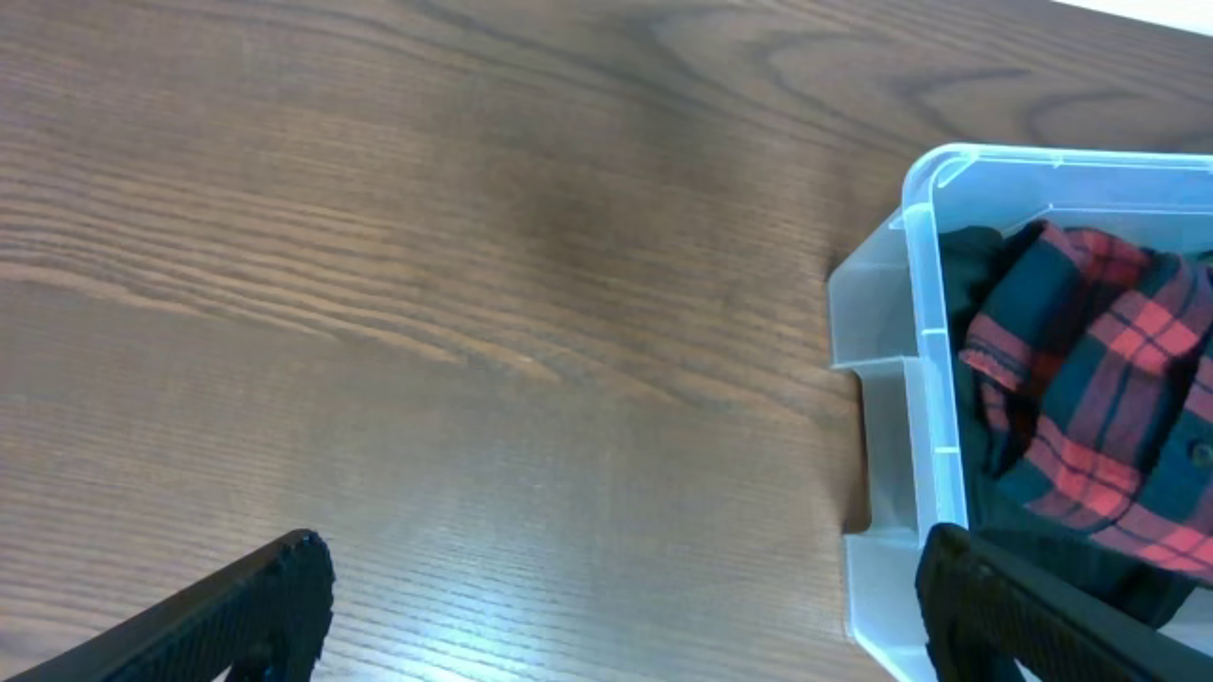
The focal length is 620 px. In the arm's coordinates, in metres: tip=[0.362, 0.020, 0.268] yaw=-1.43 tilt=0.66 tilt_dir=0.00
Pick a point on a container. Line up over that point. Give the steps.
Container: pixel (1140, 196)
Going straight down, the gripper lands at: (555, 491)
Offset right in the picture: about 0.281 m
Offset up in the picture: about 0.150 m
Picture right, in the arm's axes = (cos(yaw), sin(yaw)) = (cos(-1.43), sin(-1.43)) = (0.140, -0.990)
Picture up, in the arm's axes = (-sin(yaw), cos(yaw)) = (0.990, 0.140)
Move = offset right * picture right + offset up * picture up = 0.281 * (0.140, -0.990) + 0.150 * (0.990, 0.140) = (0.188, -0.257) m
Goal = tip + move = (0.362, 0.020) + (0.188, -0.257) = (0.550, -0.237) m
Distance to move = sqrt(0.188^2 + (-0.257)^2) = 0.318 m
Lined up before the move (within 0.02 m)? 0.318 >= 0.02, so no
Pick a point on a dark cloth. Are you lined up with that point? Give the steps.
Dark cloth: pixel (1143, 590)
Going straight down, the gripper lands at: (555, 491)
Offset right in the picture: about 0.319 m
Offset up in the picture: about -0.047 m
Picture right, in the arm's axes = (cos(yaw), sin(yaw)) = (cos(-1.43), sin(-1.43)) = (0.140, -0.990)
Picture up, in the arm's axes = (-sin(yaw), cos(yaw)) = (0.990, 0.140)
Move = offset right * picture right + offset up * picture up = 0.319 * (0.140, -0.990) + (-0.047) * (0.990, 0.140) = (-0.002, -0.322) m
Goal = tip + move = (0.362, 0.020) + (-0.002, -0.322) = (0.360, -0.302) m
Distance to move = sqrt((-0.002)^2 + (-0.322)^2) = 0.322 m
Lined up (within 0.02 m)? 0.322 >= 0.02, so no
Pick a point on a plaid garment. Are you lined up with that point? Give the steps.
Plaid garment: pixel (1088, 349)
Going straight down, the gripper lands at: (555, 491)
Offset right in the picture: about 0.252 m
Offset up in the picture: about 0.073 m
Picture right, in the arm's axes = (cos(yaw), sin(yaw)) = (cos(-1.43), sin(-1.43)) = (0.140, -0.990)
Picture up, in the arm's axes = (-sin(yaw), cos(yaw)) = (0.990, 0.140)
Move = offset right * picture right + offset up * picture up = 0.252 * (0.140, -0.990) + 0.073 * (0.990, 0.140) = (0.108, -0.239) m
Goal = tip + move = (0.362, 0.020) + (0.108, -0.239) = (0.470, -0.219) m
Distance to move = sqrt(0.108^2 + (-0.239)^2) = 0.262 m
Lined up (within 0.02 m)? 0.262 >= 0.02, so no
